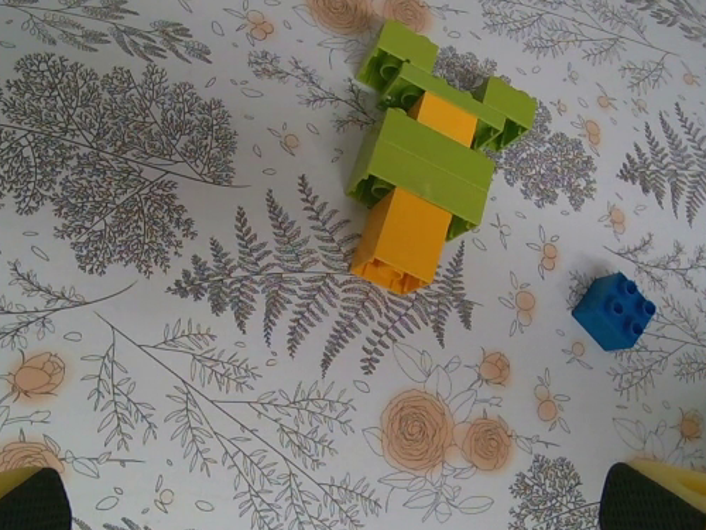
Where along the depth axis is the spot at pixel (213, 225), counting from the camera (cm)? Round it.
Its depth is about 26cm.
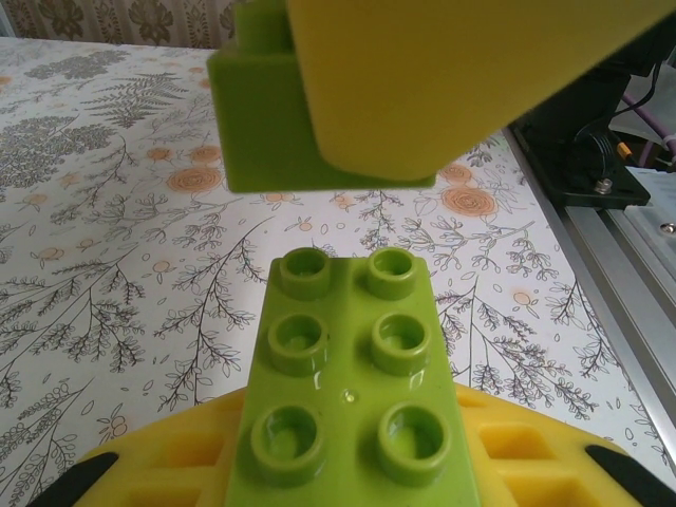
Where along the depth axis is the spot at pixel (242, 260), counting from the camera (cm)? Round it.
Its depth is about 24cm.
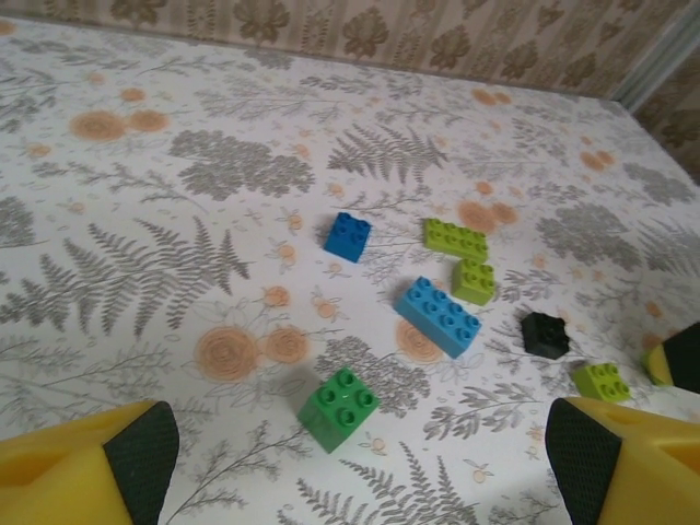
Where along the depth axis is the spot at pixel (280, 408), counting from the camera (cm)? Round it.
Its depth is about 27cm.
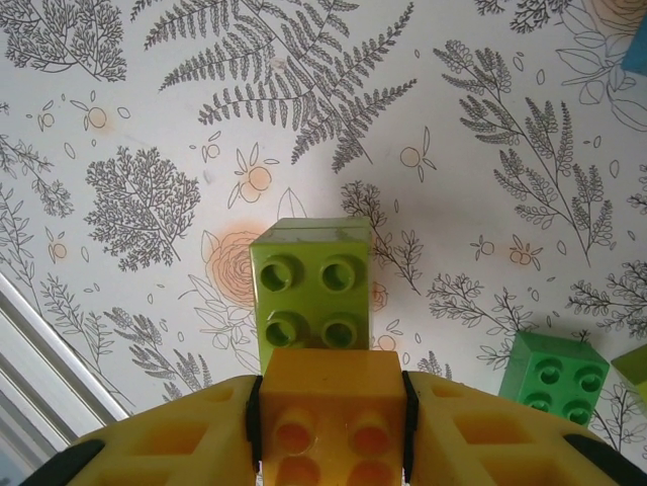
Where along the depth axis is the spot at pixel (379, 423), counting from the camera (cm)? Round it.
Its depth is about 8cm.
